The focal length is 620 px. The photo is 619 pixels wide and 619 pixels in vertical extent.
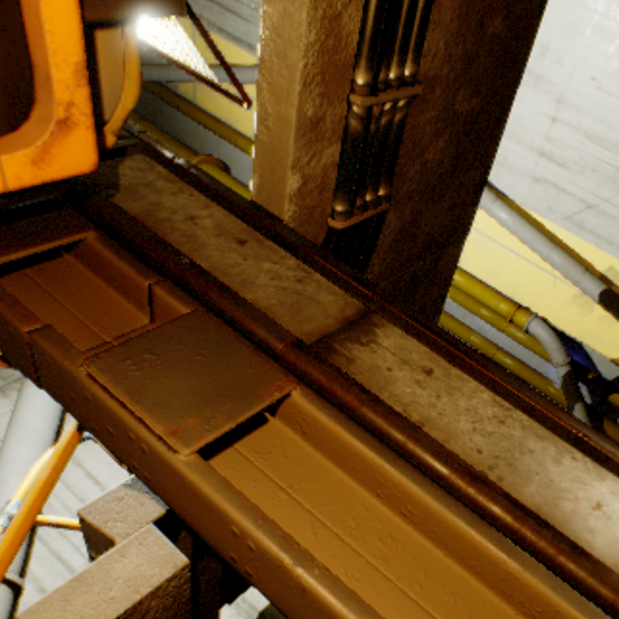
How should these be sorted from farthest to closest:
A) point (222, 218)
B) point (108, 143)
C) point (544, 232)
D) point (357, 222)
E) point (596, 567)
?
point (544, 232) > point (357, 222) > point (222, 218) > point (108, 143) > point (596, 567)

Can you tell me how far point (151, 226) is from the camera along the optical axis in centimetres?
274

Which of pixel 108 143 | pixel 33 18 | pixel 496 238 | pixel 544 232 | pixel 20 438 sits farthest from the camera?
pixel 496 238

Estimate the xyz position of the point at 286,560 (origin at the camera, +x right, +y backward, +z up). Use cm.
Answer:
(-6, -149, -63)

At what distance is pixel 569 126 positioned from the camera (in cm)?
756

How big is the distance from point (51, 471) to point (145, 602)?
773mm

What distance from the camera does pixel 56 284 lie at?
98.9 inches

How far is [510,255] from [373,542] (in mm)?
7637

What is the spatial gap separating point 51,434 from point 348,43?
20.8ft

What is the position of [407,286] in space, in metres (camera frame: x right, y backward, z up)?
(0.70, -4.31, 0.14)

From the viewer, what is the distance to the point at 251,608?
7138 mm

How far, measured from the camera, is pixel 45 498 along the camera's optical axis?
2.65m

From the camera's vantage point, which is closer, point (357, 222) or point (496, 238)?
point (357, 222)

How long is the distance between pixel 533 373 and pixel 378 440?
8.11 m

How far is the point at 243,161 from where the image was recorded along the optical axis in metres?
12.2

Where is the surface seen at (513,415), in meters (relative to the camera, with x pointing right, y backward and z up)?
(0.74, -2.11, -0.38)

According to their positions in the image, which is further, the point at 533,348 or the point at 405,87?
the point at 533,348

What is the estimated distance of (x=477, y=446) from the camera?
6.47 ft

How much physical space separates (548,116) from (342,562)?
7.35 m

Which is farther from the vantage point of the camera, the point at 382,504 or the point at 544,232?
the point at 544,232

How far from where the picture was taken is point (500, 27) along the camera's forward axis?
348cm

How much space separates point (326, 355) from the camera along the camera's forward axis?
88.3 inches

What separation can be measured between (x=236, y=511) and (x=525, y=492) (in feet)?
3.00
